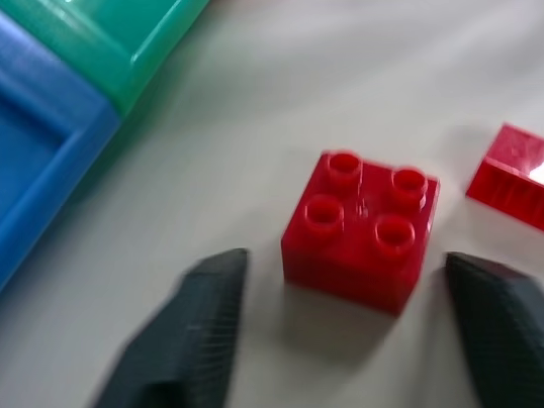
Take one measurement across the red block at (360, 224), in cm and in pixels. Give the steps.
Physical span ~ 3.6 cm
Opposite edges: (339, 295), (379, 164)
Apparent span = sqrt((379 - 339)**2 + (295 - 164)**2) = 137 px
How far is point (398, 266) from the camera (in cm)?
8.8
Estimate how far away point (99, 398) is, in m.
0.062
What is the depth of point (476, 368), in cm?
9.0
